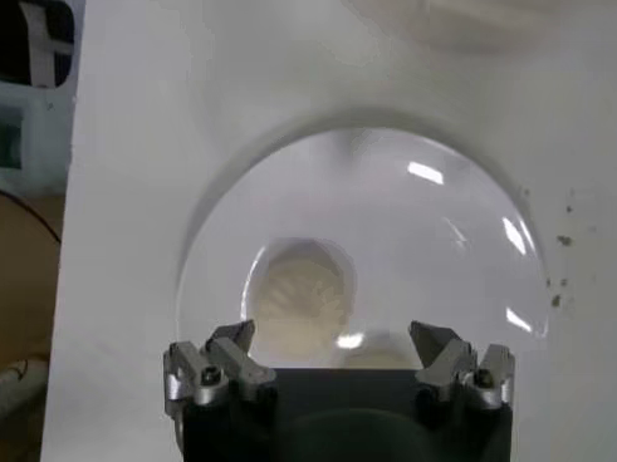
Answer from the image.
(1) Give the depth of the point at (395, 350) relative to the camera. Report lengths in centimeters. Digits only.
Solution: 36.5
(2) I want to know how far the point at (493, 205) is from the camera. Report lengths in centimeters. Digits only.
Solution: 34.8
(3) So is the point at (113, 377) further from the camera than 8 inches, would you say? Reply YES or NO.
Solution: YES
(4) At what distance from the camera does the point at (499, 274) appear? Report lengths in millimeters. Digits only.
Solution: 362
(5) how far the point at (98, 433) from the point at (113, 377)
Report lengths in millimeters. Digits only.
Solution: 50
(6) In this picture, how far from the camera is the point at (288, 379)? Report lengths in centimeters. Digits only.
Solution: 15.9
